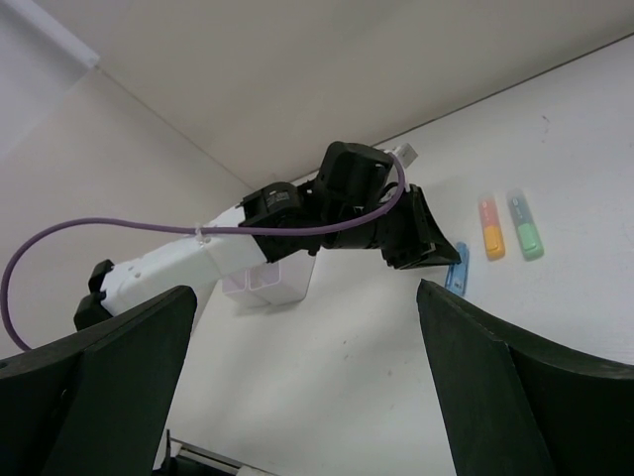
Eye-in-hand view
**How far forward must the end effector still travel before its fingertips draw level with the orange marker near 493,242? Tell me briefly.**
0.25 meters ahead.

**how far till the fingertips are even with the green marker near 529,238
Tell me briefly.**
Looks like 0.24 meters.

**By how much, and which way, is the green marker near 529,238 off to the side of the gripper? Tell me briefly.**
Maybe 0.27 meters to the right.

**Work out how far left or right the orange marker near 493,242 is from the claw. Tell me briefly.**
Maybe 0.24 meters to the right.

